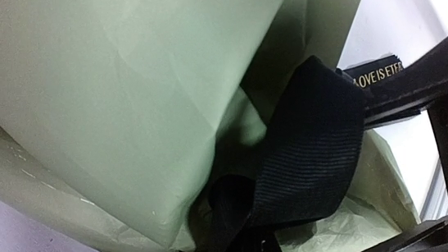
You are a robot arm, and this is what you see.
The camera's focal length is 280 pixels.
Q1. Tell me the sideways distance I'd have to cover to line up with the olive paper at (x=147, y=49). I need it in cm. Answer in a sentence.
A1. Compared with the fingertips, the olive paper at (x=147, y=49) sits off to the side by 2.0 centimeters to the left.

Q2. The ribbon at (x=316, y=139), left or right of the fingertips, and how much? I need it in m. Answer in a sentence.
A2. The off-center distance of the ribbon at (x=316, y=139) from the gripper centerline is 0.016 meters to the right.

